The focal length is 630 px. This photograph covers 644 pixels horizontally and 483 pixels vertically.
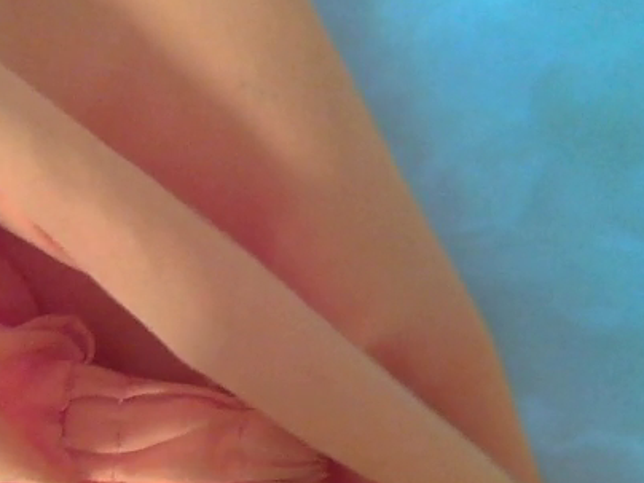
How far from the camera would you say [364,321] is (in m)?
0.097

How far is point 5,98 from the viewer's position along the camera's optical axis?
0.088m

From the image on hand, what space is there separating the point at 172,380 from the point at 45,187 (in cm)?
3.7

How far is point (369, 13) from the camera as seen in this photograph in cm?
9.7

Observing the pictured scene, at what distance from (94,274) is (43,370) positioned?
0.019 metres

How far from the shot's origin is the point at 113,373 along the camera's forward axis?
3.86 inches

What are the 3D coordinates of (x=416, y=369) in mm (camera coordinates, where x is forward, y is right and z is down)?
(96, 14, 20)

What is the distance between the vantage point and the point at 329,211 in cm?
9.7

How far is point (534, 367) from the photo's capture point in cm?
9.6

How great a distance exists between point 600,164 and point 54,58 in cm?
8.5

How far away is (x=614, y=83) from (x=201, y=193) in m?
0.062

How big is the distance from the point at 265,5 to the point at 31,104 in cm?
3.7

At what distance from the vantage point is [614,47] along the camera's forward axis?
3.42 inches

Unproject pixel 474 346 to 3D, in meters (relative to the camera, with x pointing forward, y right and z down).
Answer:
(0.096, 0.023, 0.016)

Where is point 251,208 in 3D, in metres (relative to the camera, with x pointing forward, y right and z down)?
(0.100, -0.011, -0.005)

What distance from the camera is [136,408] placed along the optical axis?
95 mm

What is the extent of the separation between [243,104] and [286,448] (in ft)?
0.173

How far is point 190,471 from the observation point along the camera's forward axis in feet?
0.305
